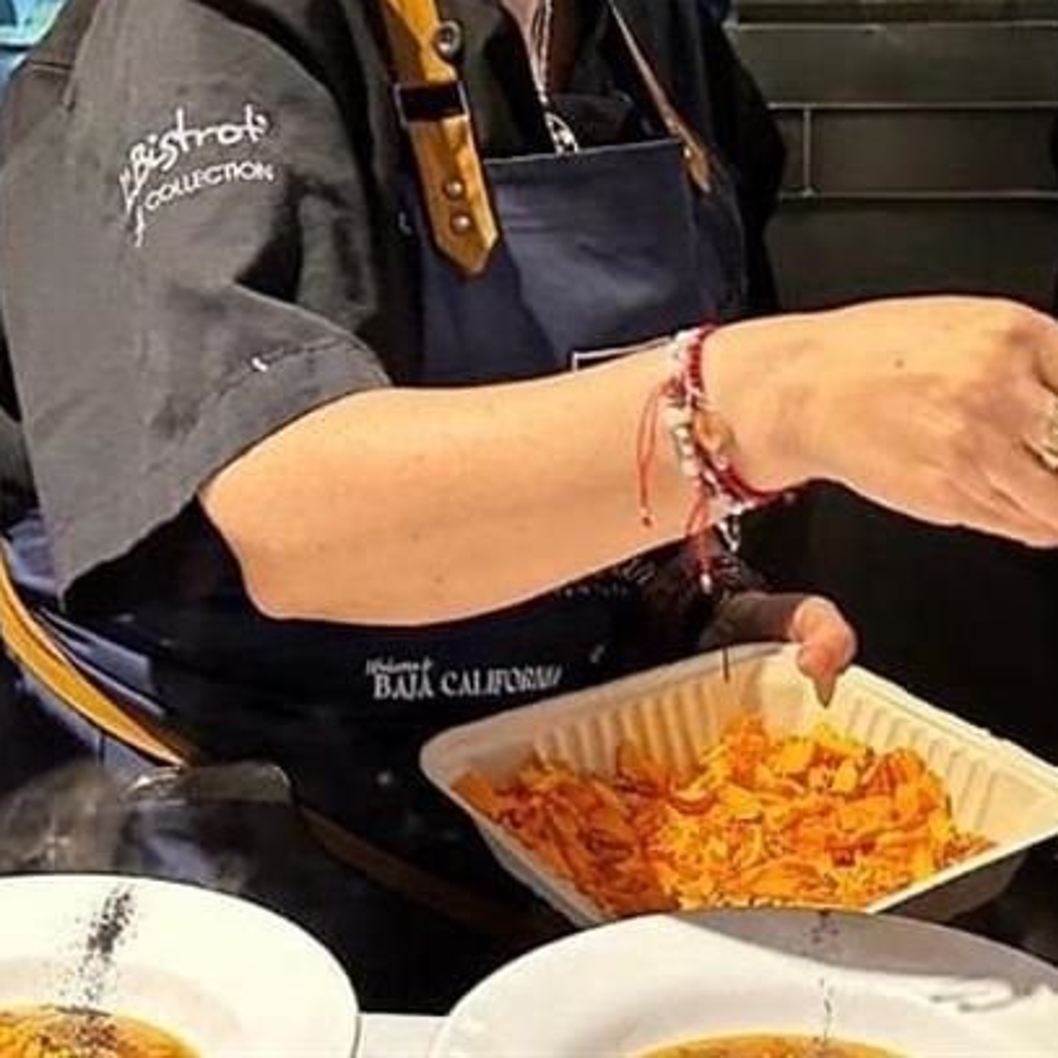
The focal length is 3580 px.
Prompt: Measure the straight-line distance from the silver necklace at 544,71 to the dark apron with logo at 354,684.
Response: 0.28 m

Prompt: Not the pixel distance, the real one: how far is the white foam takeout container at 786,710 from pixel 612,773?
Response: 0.09 m

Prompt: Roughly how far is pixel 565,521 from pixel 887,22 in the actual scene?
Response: 0.69 m

